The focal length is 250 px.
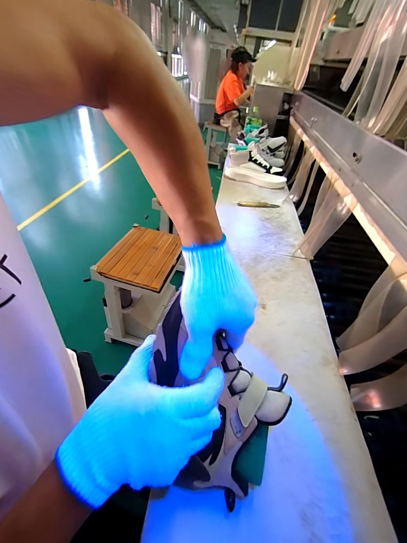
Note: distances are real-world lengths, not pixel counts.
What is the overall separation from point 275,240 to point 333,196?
0.660 ft

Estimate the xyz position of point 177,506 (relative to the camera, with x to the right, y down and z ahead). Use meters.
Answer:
(-0.031, 0.282, 0.295)

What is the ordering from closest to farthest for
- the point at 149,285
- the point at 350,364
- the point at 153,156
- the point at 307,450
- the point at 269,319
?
the point at 153,156, the point at 307,450, the point at 350,364, the point at 269,319, the point at 149,285

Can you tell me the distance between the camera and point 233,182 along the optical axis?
1.14m

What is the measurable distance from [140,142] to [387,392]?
0.49 meters

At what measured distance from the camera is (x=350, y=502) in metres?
0.31

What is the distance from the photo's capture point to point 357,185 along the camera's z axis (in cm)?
53.6

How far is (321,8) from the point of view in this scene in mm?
1200

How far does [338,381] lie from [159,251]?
0.84 metres

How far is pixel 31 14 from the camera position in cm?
18.6

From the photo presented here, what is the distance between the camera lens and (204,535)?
28.4 cm

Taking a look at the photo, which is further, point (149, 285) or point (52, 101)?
point (149, 285)

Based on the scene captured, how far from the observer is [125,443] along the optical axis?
22.0cm

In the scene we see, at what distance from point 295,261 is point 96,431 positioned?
0.62 meters

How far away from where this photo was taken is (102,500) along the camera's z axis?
227mm

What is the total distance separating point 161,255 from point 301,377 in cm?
78.0

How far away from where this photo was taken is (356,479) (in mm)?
329

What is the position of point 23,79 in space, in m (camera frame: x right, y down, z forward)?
(-0.132, -0.141, 0.180)

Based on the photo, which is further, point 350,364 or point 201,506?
point 350,364

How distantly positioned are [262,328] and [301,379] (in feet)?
0.39

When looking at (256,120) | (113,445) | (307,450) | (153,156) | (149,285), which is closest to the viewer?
(113,445)

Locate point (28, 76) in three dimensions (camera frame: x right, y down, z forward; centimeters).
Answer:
(-12.7, -14.2, 17.9)

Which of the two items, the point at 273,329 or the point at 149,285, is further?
the point at 149,285
